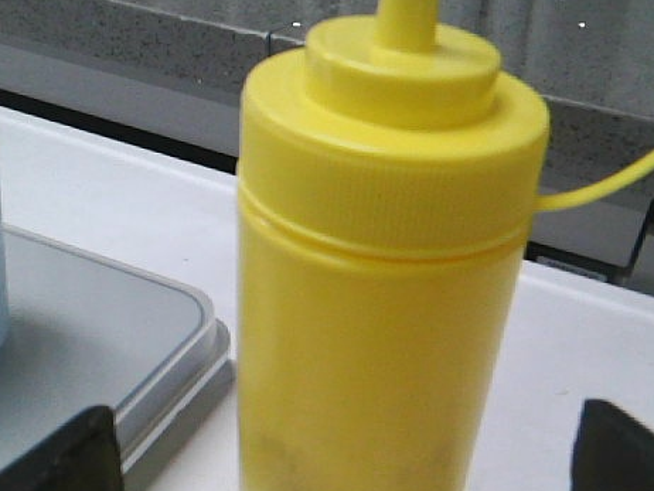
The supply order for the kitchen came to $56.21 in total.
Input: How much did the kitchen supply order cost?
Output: The kitchen supply order cost $56.21.
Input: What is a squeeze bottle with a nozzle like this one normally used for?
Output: It is normally used for holding and squeezing out sauces such as mustard.
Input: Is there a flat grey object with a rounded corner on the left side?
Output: Yes, a flat grey object with a rounded corner is on the left.
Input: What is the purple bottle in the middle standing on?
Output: The bottle is yellow, on a white surface.
